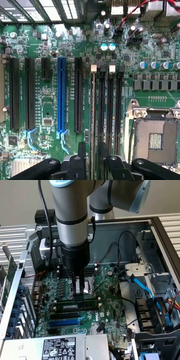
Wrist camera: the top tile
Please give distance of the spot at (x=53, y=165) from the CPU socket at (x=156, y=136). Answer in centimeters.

14.4 cm

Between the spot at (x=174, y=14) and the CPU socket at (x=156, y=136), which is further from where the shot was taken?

the CPU socket at (x=156, y=136)

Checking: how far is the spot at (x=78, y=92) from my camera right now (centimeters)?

18.0 cm

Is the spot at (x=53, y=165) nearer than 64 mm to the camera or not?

no

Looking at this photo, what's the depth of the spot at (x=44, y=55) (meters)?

0.183 m

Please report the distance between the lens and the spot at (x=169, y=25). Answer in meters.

0.178 m

